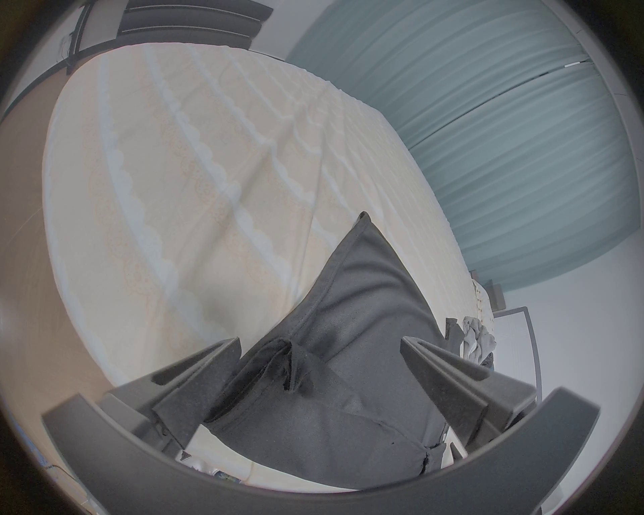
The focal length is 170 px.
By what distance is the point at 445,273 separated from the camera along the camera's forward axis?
0.536 metres

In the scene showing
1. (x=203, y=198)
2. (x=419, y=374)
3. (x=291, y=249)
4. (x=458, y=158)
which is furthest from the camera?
(x=458, y=158)

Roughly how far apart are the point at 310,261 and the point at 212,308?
0.328 ft

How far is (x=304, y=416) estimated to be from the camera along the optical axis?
0.119 metres

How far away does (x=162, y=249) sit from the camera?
9.5cm

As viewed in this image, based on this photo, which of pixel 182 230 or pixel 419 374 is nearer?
pixel 419 374

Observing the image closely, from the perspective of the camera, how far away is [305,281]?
0.164 m

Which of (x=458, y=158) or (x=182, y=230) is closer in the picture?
(x=182, y=230)

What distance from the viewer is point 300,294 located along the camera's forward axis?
156 millimetres

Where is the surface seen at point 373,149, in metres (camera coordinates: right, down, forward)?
(0.150, -0.312, 0.441)

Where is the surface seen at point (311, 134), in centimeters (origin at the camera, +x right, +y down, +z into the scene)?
(-1.7, -20.6, 25.3)

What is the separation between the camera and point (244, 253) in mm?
136

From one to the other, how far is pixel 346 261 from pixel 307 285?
0.205ft

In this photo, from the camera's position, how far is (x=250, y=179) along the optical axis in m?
0.156

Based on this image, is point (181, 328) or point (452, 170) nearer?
point (181, 328)

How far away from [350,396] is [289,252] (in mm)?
163

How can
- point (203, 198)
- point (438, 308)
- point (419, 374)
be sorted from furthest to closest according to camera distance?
point (438, 308), point (203, 198), point (419, 374)

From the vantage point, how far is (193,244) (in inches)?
4.32

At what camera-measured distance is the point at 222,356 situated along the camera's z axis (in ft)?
0.238

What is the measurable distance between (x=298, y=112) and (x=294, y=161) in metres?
0.144

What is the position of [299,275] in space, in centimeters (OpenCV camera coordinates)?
(-2.0, 1.7, 16.2)

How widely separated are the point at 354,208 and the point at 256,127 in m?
0.179

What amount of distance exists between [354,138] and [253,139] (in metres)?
0.301
